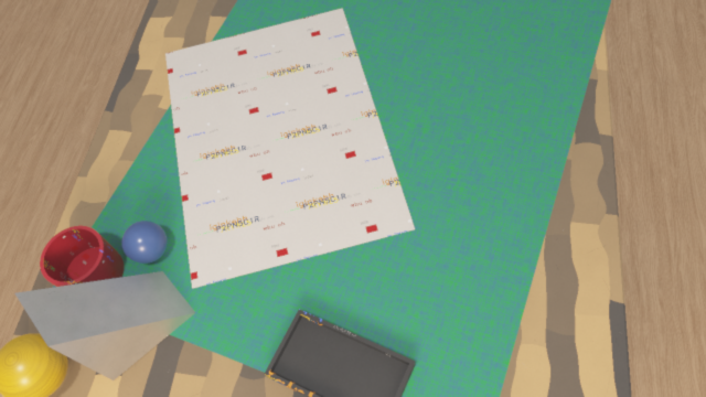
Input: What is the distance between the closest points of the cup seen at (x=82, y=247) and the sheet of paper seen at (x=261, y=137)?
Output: roughly 2.4 in
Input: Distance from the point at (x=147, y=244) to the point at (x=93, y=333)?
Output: roughly 4.1 in
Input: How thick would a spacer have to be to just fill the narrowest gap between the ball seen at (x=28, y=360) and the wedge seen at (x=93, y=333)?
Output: roughly 0.5 in
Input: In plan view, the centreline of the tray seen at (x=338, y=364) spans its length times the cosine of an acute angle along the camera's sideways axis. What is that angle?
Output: roughly 26°
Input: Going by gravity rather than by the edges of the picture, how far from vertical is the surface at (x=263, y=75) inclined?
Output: roughly 90°
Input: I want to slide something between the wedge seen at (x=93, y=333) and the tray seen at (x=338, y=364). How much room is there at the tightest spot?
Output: roughly 3.5 in
